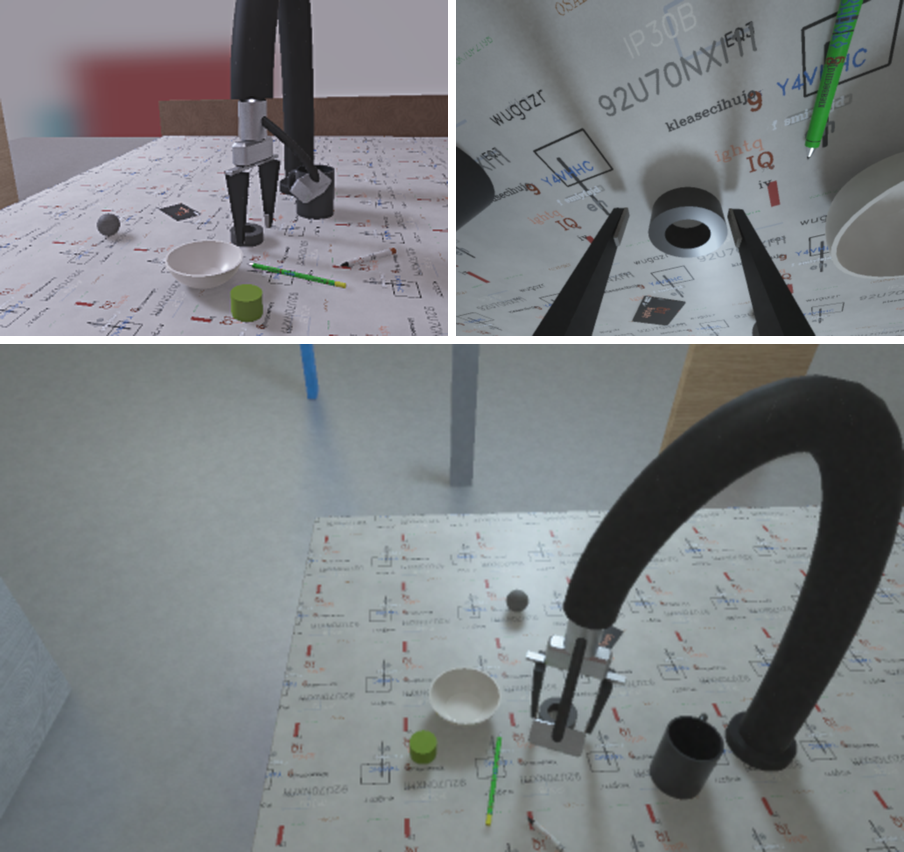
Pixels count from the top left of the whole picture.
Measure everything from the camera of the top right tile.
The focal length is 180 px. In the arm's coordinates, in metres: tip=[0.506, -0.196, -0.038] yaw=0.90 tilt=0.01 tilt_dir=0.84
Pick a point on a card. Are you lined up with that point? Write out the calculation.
Card: at (657, 310)
Spot straight below the gripper: (678, 202)
Error right in the image ≈ -0.028 m
Error up in the image ≈ -0.196 m
Image right, in the arm's axes = (cos(yaw), sin(yaw)) = (cos(0.90), sin(0.90)) = (0.622, 0.783)
Image up, in the arm's axes = (-sin(yaw), cos(yaw)) = (-0.783, 0.622)
Move = error right × image right + error up × image up = -0.028 × (0.622, 0.783) + (-0.196) × (-0.783, 0.622) = (0.136, -0.144) m
Goal = tip + move = (0.506, -0.196) + (0.136, -0.144) = (0.642, -0.340) m
Distance to move = √(0.136² + (-0.144)²) = 0.198 m
Lined up (within 0.02 m)? 0.198 ≥ 0.02, so no
